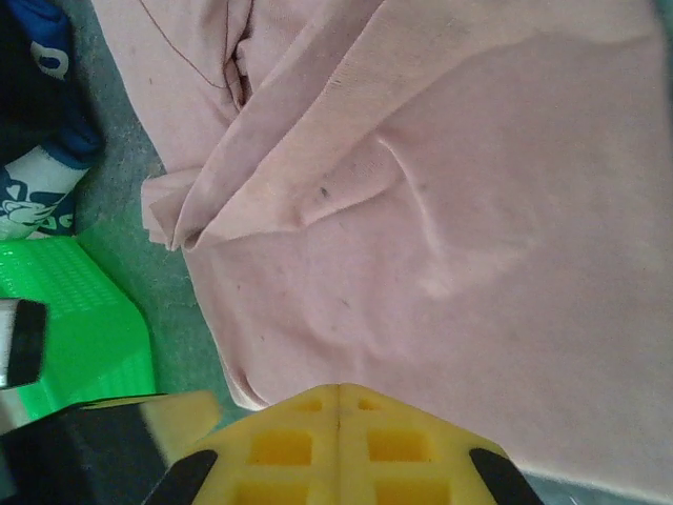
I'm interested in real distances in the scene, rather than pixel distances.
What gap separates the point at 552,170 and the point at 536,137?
1.1 cm

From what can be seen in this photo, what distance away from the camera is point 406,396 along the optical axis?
175 millimetres

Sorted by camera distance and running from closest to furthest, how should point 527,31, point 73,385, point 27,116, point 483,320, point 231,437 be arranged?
1. point 231,437
2. point 527,31
3. point 483,320
4. point 27,116
5. point 73,385

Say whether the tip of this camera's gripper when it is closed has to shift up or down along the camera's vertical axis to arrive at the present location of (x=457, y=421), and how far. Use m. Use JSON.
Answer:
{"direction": "down", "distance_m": 0.033}

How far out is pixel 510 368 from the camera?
0.14 meters

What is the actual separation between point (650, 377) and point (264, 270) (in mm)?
164

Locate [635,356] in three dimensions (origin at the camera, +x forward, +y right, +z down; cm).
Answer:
(11.8, 8.6, 3.1)

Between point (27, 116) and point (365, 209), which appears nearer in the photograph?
point (365, 209)

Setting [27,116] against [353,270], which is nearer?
[353,270]

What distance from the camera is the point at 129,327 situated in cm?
38.8

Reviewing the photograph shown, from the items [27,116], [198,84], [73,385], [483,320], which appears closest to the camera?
[483,320]

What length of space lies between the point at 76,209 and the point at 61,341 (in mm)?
167

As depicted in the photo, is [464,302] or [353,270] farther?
[353,270]

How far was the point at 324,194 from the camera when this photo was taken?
0.16 m

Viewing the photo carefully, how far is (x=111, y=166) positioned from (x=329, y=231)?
0.832ft

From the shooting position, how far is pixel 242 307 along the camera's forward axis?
23.4 centimetres

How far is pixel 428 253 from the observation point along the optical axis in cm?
14.9

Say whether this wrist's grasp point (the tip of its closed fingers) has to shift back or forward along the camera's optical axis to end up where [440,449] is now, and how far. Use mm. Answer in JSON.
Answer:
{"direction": "back", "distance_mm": 29}

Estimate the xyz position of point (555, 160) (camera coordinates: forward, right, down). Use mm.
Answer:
(118, 62, -26)

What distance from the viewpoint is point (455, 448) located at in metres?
0.06

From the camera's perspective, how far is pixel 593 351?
12.5cm

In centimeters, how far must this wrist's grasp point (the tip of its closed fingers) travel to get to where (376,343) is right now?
8.5

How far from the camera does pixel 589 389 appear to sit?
12.9 centimetres

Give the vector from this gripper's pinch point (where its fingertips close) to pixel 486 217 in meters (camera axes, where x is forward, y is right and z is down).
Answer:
(0.039, 0.046, -0.045)

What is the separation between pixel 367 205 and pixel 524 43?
0.07 metres

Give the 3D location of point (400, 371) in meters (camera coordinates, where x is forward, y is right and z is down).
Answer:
(0.173, 0.025, 0.052)

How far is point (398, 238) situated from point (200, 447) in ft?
0.35
